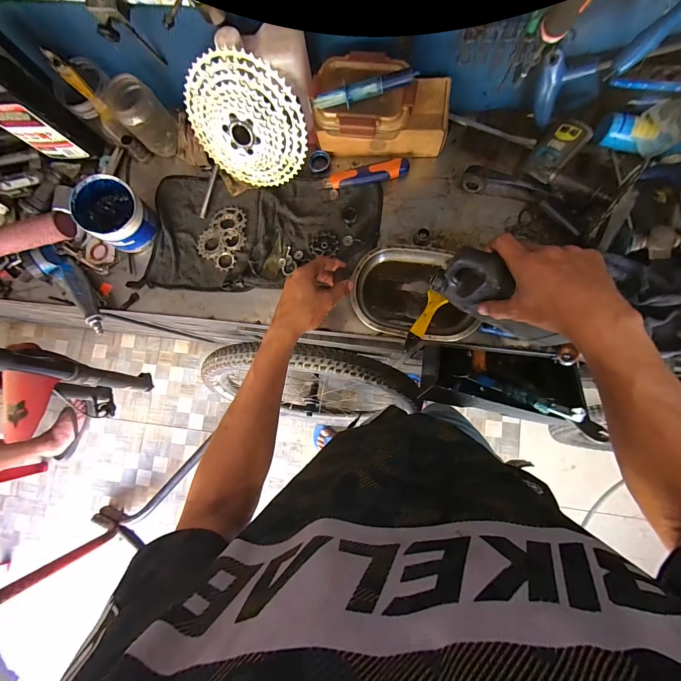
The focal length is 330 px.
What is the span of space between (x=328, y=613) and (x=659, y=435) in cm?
32.7

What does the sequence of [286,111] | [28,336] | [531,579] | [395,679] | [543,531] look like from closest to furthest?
1. [395,679]
2. [531,579]
3. [543,531]
4. [286,111]
5. [28,336]

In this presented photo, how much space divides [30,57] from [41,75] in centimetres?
3.3

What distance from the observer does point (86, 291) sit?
1.890ft

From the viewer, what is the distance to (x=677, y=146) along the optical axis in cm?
52.7

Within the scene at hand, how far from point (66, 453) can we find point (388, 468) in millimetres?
1709

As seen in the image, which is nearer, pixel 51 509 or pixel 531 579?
pixel 531 579

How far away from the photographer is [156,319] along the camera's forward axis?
36.54 inches

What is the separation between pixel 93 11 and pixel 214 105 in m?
0.162

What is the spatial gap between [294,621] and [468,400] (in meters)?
0.559

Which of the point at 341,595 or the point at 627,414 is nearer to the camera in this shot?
the point at 341,595

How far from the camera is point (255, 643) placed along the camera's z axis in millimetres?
179

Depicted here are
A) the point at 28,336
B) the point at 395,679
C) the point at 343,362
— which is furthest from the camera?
the point at 28,336

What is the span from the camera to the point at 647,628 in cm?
15.8

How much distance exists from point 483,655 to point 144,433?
159.3 cm

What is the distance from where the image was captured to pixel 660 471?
304 millimetres

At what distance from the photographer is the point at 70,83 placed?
21.70 inches

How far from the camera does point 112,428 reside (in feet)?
4.706

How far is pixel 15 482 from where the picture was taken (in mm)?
1409

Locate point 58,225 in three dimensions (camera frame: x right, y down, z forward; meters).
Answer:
(-0.314, -0.128, 0.364)

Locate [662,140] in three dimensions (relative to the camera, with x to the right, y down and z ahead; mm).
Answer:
(496, -308, 504)

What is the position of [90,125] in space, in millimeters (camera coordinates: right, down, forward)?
(-449, -386, 588)

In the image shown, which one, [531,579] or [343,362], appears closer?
[531,579]
